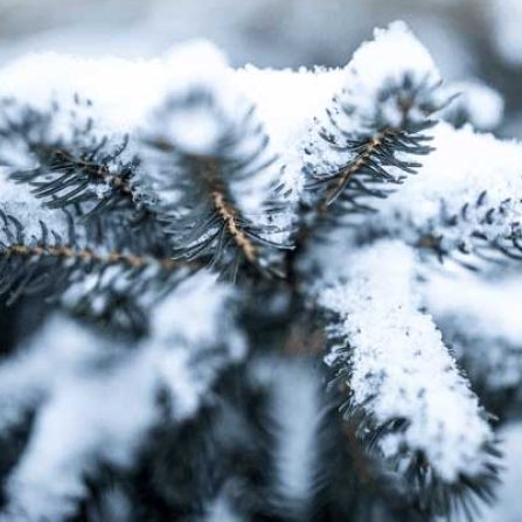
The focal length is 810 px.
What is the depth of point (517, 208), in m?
0.265
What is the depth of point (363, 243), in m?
0.313
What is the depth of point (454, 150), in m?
0.295
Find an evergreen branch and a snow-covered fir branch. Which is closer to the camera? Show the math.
Evergreen branch: at (13, 269), depth ~ 27.1 cm
Snow-covered fir branch: at (404, 380), depth ~ 23.6 cm
Compare the depths: 23.6 < 27.1
Closer to the camera: snow-covered fir branch
